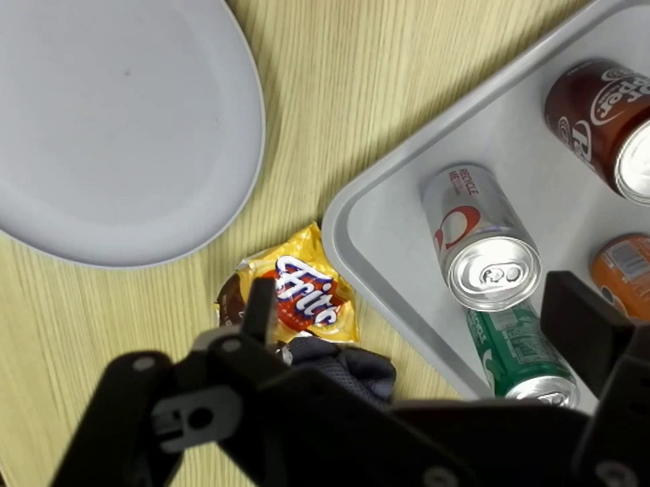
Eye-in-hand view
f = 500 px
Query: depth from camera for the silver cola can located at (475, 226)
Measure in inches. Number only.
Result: 11.5
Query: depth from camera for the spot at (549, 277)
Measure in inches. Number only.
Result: 6.3
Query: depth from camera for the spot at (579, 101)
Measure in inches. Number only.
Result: 11.9
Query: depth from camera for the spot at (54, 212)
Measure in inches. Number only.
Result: 15.9
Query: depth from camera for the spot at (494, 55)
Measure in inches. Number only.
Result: 13.1
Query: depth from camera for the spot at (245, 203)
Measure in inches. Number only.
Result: 15.0
